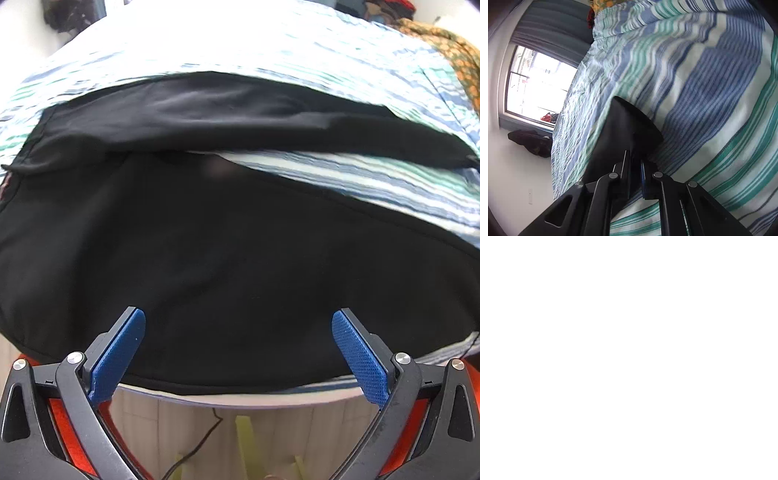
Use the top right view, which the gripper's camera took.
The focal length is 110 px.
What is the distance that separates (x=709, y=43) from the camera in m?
0.075

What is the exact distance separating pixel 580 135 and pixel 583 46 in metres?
1.802

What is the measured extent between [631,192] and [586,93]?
1.510 feet

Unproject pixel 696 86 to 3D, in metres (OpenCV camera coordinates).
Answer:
(0.055, -0.034, 0.084)

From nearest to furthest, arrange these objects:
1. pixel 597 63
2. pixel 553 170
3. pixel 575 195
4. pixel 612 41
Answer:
pixel 575 195, pixel 612 41, pixel 597 63, pixel 553 170

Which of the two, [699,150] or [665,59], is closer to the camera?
[699,150]

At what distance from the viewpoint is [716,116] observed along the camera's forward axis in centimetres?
7.0

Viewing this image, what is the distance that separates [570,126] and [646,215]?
0.599 meters

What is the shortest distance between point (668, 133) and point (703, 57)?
0.087 meters

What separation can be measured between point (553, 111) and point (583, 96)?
2873 mm

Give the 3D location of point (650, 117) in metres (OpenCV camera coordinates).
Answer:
(0.019, -0.009, 0.140)

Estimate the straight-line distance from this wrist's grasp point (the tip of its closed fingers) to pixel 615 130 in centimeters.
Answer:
5.4

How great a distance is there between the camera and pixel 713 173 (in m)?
0.066

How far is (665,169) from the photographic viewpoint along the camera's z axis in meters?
0.107

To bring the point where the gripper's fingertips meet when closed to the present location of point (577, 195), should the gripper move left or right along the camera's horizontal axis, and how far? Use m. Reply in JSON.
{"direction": "left", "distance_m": 0.037}

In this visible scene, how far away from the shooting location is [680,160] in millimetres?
97

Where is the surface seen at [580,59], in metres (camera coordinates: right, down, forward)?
(-0.936, -1.112, 1.496)

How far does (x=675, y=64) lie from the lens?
0.336 feet

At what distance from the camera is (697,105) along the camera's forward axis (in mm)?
86

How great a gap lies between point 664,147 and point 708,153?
0.168 ft

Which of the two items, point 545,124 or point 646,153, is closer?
point 646,153

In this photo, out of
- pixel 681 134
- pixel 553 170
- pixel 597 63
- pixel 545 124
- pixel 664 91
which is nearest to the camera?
pixel 681 134

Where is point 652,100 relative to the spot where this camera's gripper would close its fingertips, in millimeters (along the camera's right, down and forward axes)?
(21, -68, 11)

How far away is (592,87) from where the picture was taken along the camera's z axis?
401 mm

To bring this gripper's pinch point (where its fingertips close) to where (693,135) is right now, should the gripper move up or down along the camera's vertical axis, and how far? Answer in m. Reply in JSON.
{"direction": "up", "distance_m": 0.027}

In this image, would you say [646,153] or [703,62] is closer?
[703,62]

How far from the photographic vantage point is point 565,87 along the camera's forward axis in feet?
6.875
